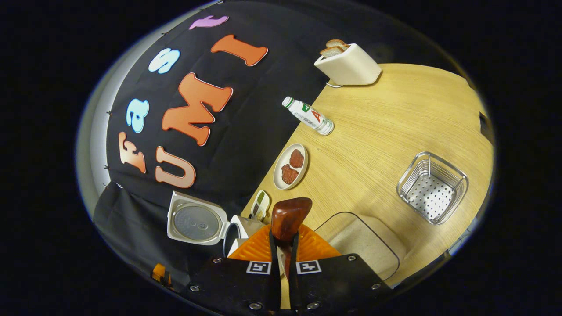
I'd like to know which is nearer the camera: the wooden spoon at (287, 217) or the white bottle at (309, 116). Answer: The wooden spoon.
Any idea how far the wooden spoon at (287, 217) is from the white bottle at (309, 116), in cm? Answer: Somewhere around 36.7 centimeters.
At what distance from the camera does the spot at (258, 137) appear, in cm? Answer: It's 73.4 centimeters away.
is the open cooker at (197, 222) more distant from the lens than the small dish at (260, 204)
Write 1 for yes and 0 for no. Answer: 0
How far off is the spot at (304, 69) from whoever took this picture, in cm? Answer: It's roughly 58.0 centimeters from the lens.
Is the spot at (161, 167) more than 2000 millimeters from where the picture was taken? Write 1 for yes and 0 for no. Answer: 0
